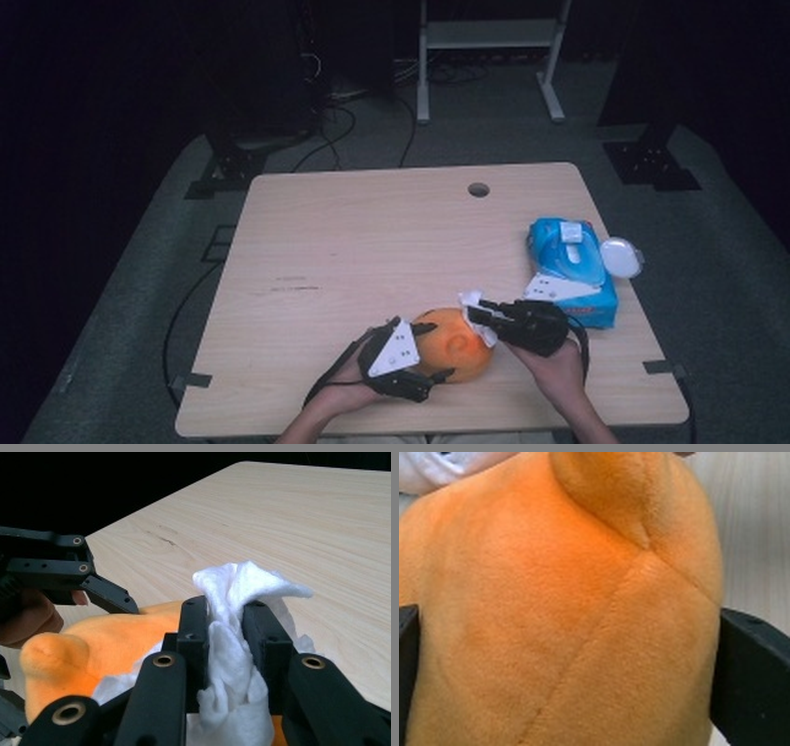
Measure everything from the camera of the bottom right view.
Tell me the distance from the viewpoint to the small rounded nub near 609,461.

approx. 74 mm

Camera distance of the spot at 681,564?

approx. 79 mm

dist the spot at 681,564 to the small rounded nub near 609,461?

approx. 22 mm

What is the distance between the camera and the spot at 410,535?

approx. 94 mm

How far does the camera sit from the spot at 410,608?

approx. 83 mm

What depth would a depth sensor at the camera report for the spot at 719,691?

approx. 94 mm

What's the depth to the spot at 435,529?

approx. 90 mm

